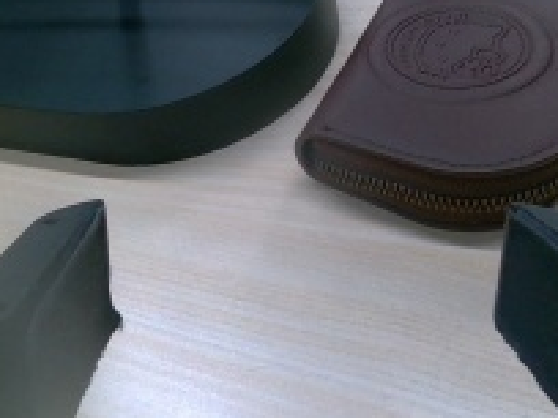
[INFO] the pouch at 471,91 depth estimate: 19.1 cm.
[INFO] estimated depth of the point at 135,348: 18.6 cm.
[INFO] the point at 72,75 distance to camera: 28.8 cm.
[INFO] front-most of the point at 9,282, the point at 162,394: The point at 9,282.
[INFO] the point at 17,217 depth: 23.5 cm.
[INFO] the point at 253,326 camera range: 18.3 cm.
[INFO] the point at 261,263 z distance from camera: 19.7 cm.
[INFO] real distance the point at 72,75 to the pouch at 471,91: 19.2 cm.
